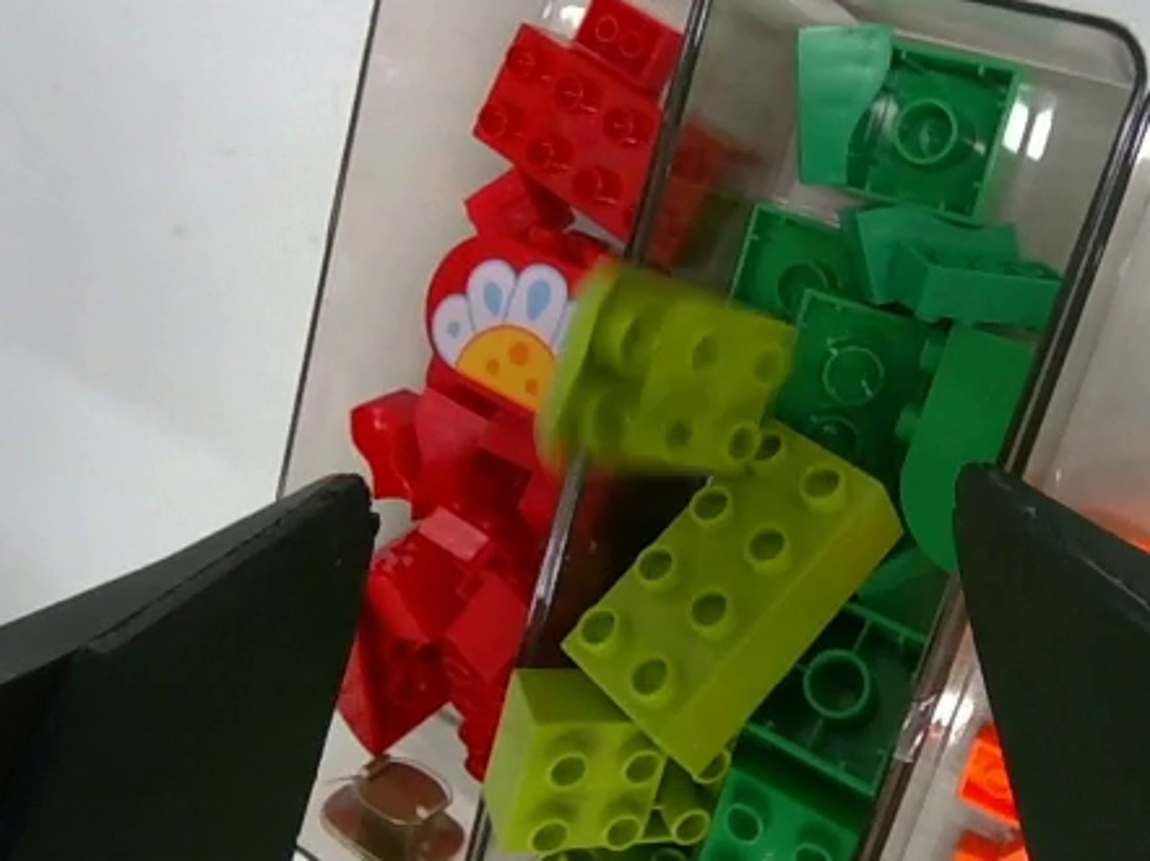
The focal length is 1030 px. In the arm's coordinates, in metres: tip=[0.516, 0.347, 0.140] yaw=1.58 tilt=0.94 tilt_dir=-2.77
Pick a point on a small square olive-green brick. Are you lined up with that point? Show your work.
Small square olive-green brick: pixel (573, 779)
Going straight down, the gripper lands at: (802, 450)
Offset right in the image ≈ -0.043 m
Offset up in the image ≈ -0.066 m
Image right, in the arm's axes = (cos(yaw), sin(yaw)) = (cos(1.58), sin(1.58)) = (-0.009, 1.000)
Image up, in the arm's axes = (-sin(yaw), cos(yaw)) = (-1.000, -0.009)
Move = offset right × image right + offset up × image up = -0.043 × (-0.009, 1.000) + (-0.066) × (-1.000, -0.009) = (0.066, -0.042) m
Target = tip + move = (0.516, 0.347) + (0.066, -0.042) = (0.582, 0.305) m
Length of the move = √(0.066² + (-0.042)²) = 0.078 m
Lined up (within 0.02 m)? 0.078 ≥ 0.02, so no
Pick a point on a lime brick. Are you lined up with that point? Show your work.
Lime brick: pixel (771, 547)
Going straight down, the gripper lands at: (802, 450)
Offset right in the image ≈ -0.003 m
Offset up in the image ≈ -0.018 m
Image right, in the arm's axes = (cos(yaw), sin(yaw)) = (cos(1.58), sin(1.58)) = (-0.009, 1.000)
Image up, in the arm's axes = (-sin(yaw), cos(yaw)) = (-1.000, -0.009)
Move = offset right × image right + offset up × image up = -0.003 × (-0.009, 1.000) + (-0.018) × (-1.000, -0.009) = (0.018, -0.003) m
Target = tip + move = (0.516, 0.347) + (0.018, -0.003) = (0.534, 0.344) m
Length of the move = √(0.018² + (-0.003)²) = 0.018 m
Lined up (within 0.02 m)? 0.018 < 0.02, so yes
